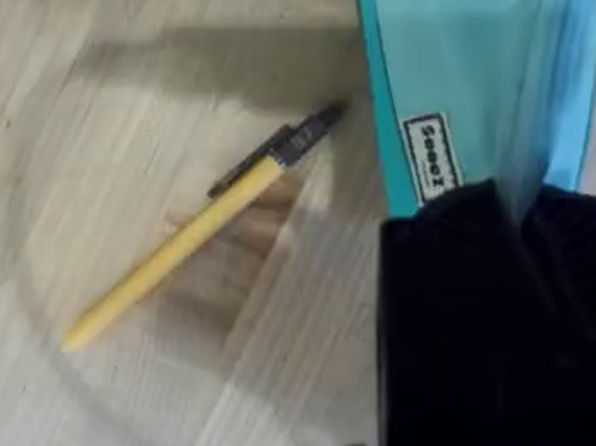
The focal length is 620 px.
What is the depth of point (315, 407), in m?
0.268
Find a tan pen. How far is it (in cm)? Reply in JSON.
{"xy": [201, 225], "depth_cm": 25.2}
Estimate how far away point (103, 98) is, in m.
0.255
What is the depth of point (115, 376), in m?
0.259
